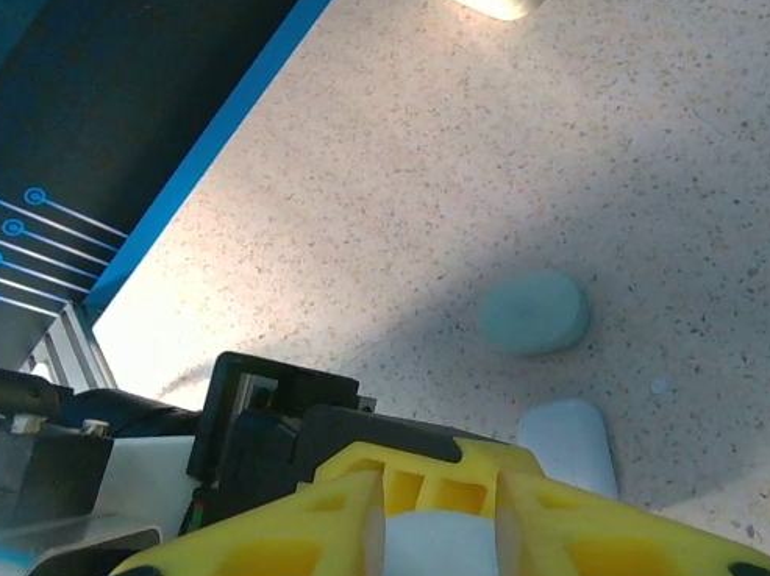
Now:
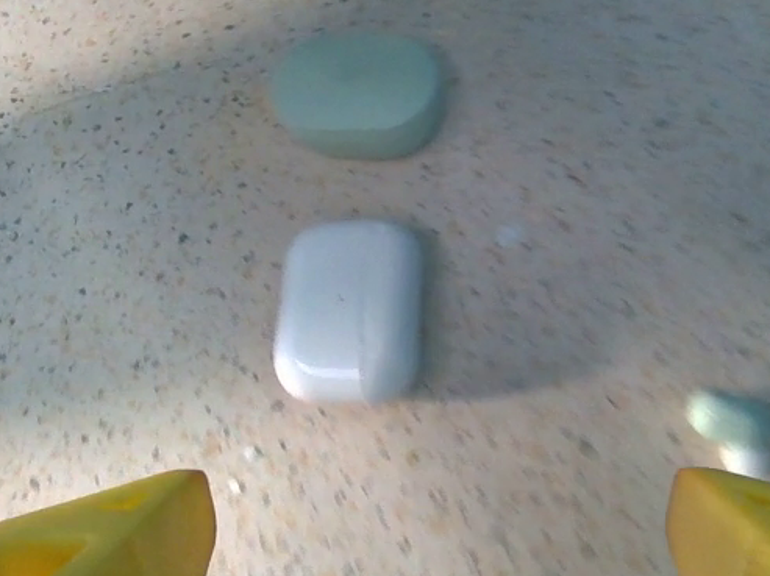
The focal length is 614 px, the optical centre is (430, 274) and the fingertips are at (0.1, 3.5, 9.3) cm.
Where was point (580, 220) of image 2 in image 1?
[708, 363]
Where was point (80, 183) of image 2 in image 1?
[382, 405]
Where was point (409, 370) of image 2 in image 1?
[613, 499]
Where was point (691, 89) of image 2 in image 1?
[769, 239]
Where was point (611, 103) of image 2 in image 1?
[710, 266]
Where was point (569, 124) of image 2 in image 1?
[682, 290]
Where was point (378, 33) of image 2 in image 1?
[535, 257]
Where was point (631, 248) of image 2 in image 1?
[751, 376]
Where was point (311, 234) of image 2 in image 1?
[528, 418]
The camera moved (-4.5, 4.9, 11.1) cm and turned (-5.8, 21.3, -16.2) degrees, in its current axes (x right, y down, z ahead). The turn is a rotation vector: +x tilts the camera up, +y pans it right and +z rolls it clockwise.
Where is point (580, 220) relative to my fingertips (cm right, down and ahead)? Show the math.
In image 1: (708, 363)
Lens distortion: small
Corrected for the turn = (708, 363) rotated by (5.8, -21.3, 16.2) degrees = (440, 332)
Parallax in x = 440 - 580 = -140 px
Pixels from centre = 440 - 430 = 10 px
Depth = (focal length · move right - pixels from centre · move ahead) / parallax = (614 · (-4.5) - 10 · 11.1) / (-140) = (-2763 - 111) / (-140) = -2874 / (-140) = 20.5 cm
Right of the camera = (x - centre x) · depth / focal length = (580 - 430) · 20.5 / 614 = 5.0 cm
Down from the camera = (y - centre y) · depth / focal length = (220 - 274) · 20.5 / 614 = -1.8 cm
From the fingertips = (right, down, depth) - fingertips = (5.0, -1.8, 20.5) - (0.1, 3.5, 9.3) = (4.9, -5.3, 11.2) cm
Between the fingers? no
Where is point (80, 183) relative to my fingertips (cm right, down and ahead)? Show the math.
In image 1: (382, 405)
Lens distortion: small
Corrected for the turn = (382, 405) rotated by (5.8, -21.3, 16.2) degrees = (108, 298)
Parallax in y = 298 - 183 = 115 px
Pixels from centre = 298 - 274 = 24 px
Depth = (focal length · move down - pixels from centre · move ahead) / parallax = (614 · 4.9 - 24 · 11.1) / 115 = (3008.6 - 266.4) / 115 = 2742.2 / 115 = 23.8 cm
Right of the camera ≈ -13.7 cm
Down from the camera ≈ -3.6 cm
From the fingertips = (right, down, depth) - fingertips = (-13.7, -3.6, 23.8) - (0.1, 3.5, 9.3) = (-13.8, -7.1, 14.5) cm
Between the fingers? no
